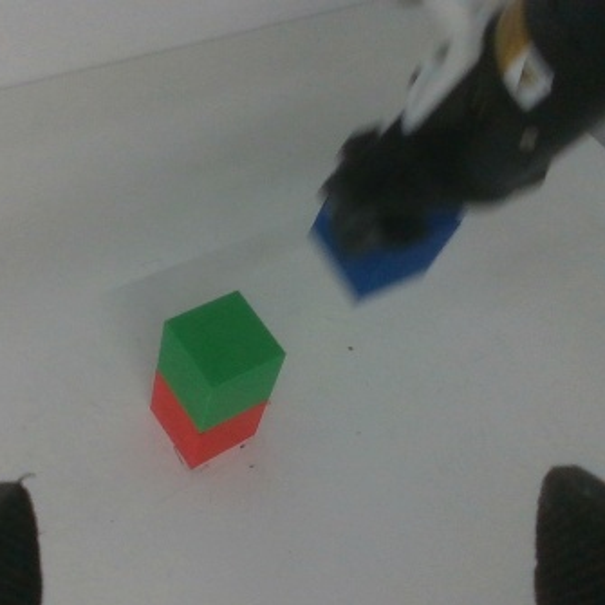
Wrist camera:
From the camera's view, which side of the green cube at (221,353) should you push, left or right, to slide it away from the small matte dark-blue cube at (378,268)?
Right.
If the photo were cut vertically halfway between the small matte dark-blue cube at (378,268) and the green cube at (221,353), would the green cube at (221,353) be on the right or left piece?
Left.
